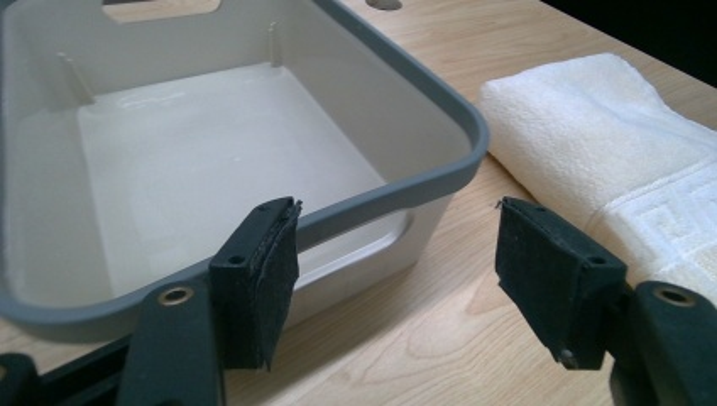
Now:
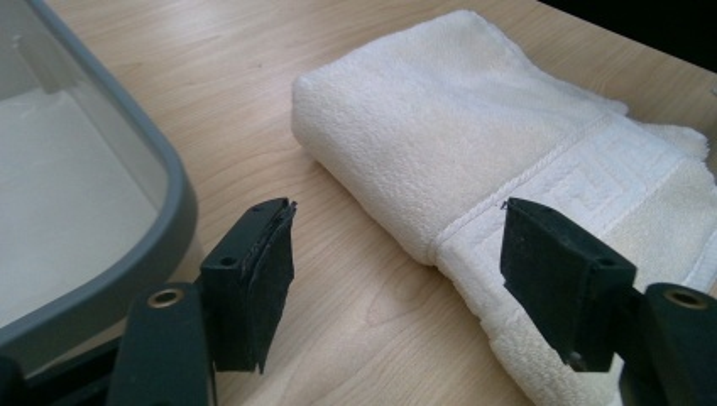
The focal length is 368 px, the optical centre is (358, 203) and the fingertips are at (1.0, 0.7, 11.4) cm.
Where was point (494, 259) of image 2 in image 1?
[650, 227]
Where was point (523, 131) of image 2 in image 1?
[672, 145]
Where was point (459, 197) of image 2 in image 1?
[624, 180]
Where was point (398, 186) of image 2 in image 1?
[573, 168]
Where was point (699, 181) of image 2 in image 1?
out of view
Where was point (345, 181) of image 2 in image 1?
[516, 163]
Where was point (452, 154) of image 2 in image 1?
[618, 152]
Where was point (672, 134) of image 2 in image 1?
out of view
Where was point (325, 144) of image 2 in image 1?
[507, 133]
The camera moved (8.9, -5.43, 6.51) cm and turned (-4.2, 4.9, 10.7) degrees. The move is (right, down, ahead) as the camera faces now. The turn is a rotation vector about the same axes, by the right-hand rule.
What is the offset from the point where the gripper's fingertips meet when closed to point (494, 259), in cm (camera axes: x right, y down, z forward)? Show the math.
In image 1: (650, 227)
Lens distortion: small
Corrected for the turn = (650, 227) rotated by (4.2, -4.9, -10.7) degrees = (600, 151)
Disparity in y = 151 - 259 = -108 px
Pixels from centre = 151 - 203 = -52 px
Depth = (focal length * move down - pixels from centre * move ahead) / disparity = (368 * (-5.43) - (-52) * 6.51) / (-108) = (-1998.24 - (-338.52)) / (-108) = -1659.72 / (-108) = 15.4 cm
Right of the camera = (x - centre x) * depth / focal length = (494 - 358) * 15.4 / 368 = 5.7 cm
Down from the camera = (y - centre y) * depth / focal length = (259 - 203) * 15.4 / 368 = 2.3 cm
Offset = (right, down, depth) - fingertips = (5.7, 2.3, 15.4) - (1.0, 0.7, 11.4) = (4.7, 1.6, 4.0) cm
Is that point where the fingertips would close? no
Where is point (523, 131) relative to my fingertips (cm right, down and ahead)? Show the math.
In image 1: (672, 145)
Lens distortion: small
Corrected for the turn = (672, 145) rotated by (4.2, -4.9, -10.7) degrees = (609, 70)
Disparity in x = 609 - 523 = 86 px
Pixels from centre = 609 - 358 = 251 px
Depth = (focal length * move right - pixels from centre * move ahead) / disparity = (368 * 8.9 - 251 * 6.51) / 86 = (3275.2 - 1634.01) / 86 = 1641.19 / 86 = 19.1 cm
Right of the camera = (x - centre x) * depth / focal length = (523 - 358) * 19.1 / 368 = 8.6 cm
Down from the camera = (y - centre y) * depth / focal length = (131 - 203) * 19.1 / 368 = -3.7 cm
Offset = (right, down, depth) - fingertips = (8.6, -3.7, 19.1) - (1.0, 0.7, 11.4) = (7.6, -4.4, 7.7) cm
Is that point where the fingertips would close? no
